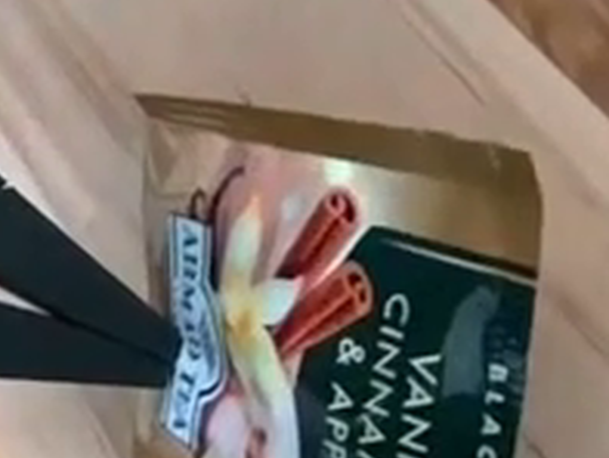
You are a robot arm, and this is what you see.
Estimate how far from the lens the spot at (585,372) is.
0.099 meters
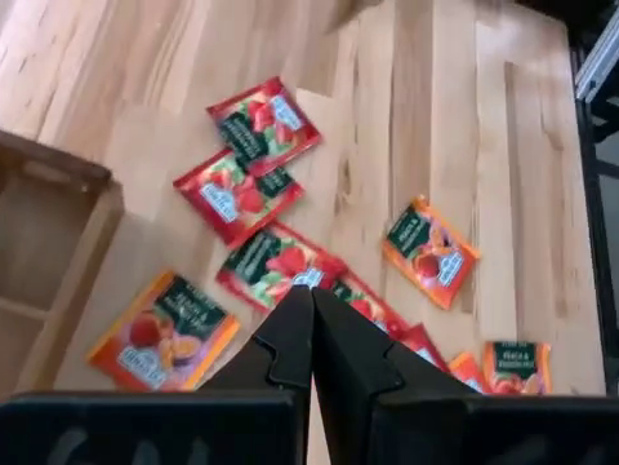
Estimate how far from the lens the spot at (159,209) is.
0.287 meters
